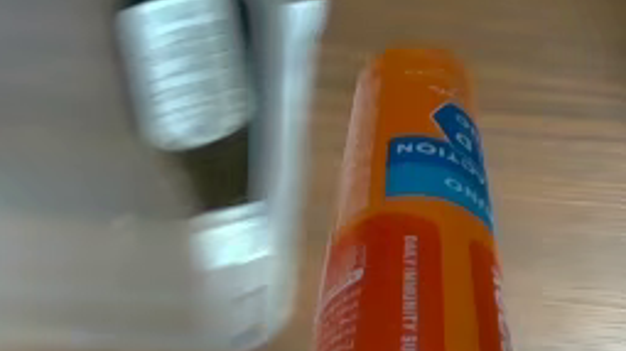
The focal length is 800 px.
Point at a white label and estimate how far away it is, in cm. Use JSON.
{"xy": [180, 40], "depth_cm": 29.2}
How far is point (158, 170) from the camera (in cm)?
35.0
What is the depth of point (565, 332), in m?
0.357
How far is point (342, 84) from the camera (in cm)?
33.6
